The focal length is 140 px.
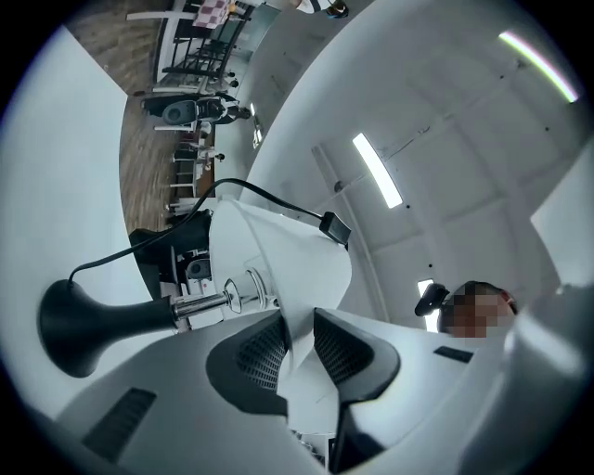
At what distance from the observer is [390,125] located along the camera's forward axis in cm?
196.4

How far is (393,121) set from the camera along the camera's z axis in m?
1.905

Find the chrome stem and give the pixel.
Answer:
(200, 304)

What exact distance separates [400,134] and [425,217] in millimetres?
1581

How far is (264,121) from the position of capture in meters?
4.425

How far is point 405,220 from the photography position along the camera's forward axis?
2.152 meters

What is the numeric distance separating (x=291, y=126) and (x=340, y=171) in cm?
146.4

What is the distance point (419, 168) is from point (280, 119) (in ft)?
9.102

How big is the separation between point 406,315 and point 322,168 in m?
3.731

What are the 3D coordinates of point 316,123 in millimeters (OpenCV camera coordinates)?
(371, -2566, 2593)

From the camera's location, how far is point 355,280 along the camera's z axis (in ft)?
9.342

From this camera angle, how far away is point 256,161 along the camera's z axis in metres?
3.266

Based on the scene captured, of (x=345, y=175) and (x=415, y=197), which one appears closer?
(x=415, y=197)

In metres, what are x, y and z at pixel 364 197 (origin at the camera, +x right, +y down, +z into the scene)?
(1.330, -0.864, 2.665)

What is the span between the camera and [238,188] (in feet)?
15.436

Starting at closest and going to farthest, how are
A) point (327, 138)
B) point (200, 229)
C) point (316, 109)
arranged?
point (200, 229), point (316, 109), point (327, 138)

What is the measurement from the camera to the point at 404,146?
145.5cm

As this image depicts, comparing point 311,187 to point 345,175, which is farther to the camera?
point 311,187
